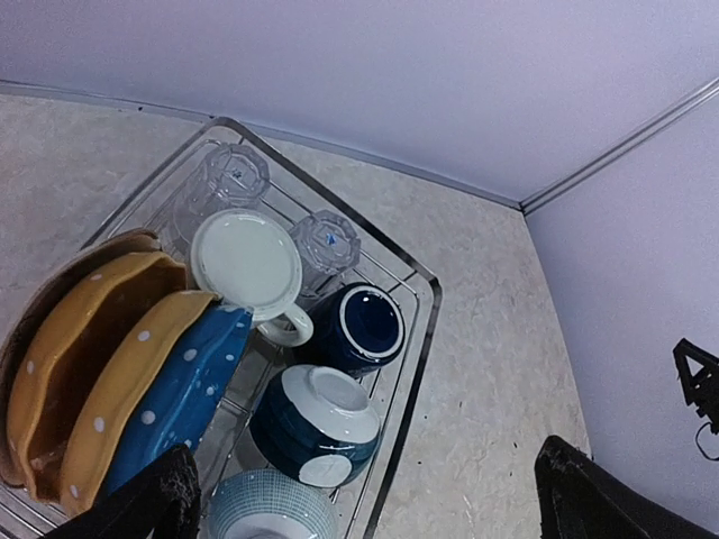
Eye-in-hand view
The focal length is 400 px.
closer to camera: pixel column 688, row 298 or pixel column 263, row 202? pixel column 263, row 202
Where along the depth axis is pixel column 688, row 210, counting from the camera? Give it in centimeters. Number only. 63.0
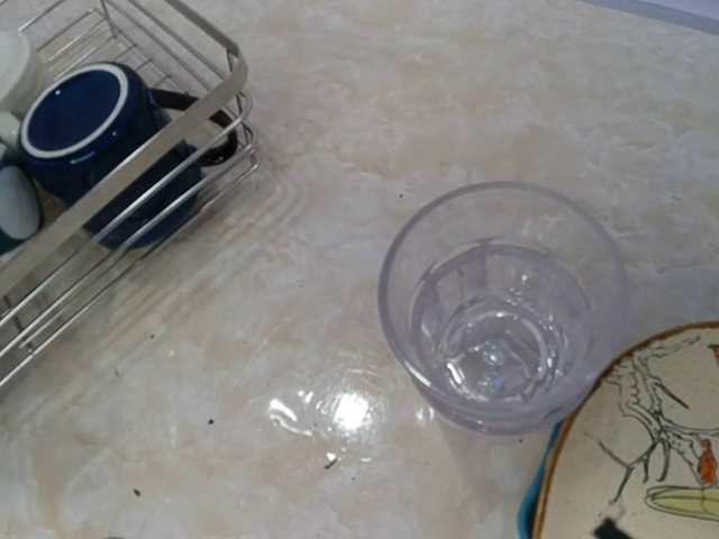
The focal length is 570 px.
closer to camera: pixel column 638, row 517 or pixel column 400, row 181? pixel column 638, row 517
Where along the depth axis is pixel column 176, row 522, counting from the camera? Give it in centimeters. Number only. 30.0
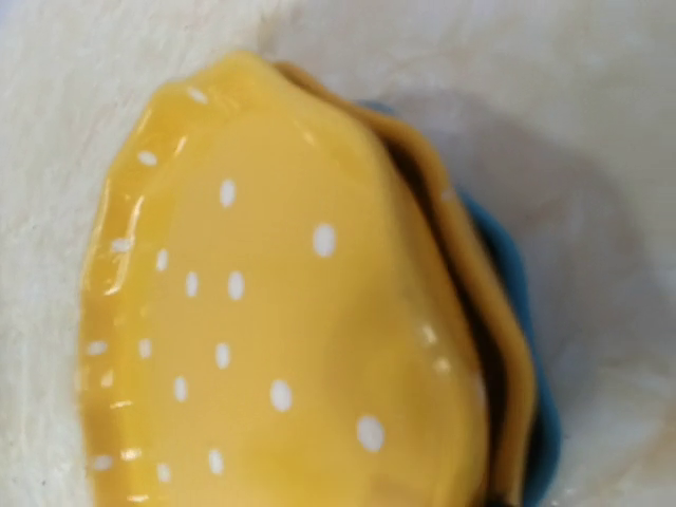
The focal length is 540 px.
closer to camera: pixel column 548, row 99 or pixel column 416, row 376? pixel column 416, row 376
Where along the depth axis is pixel column 34, row 263, counting from the camera? Give it in centimeters. Number only. 35.6
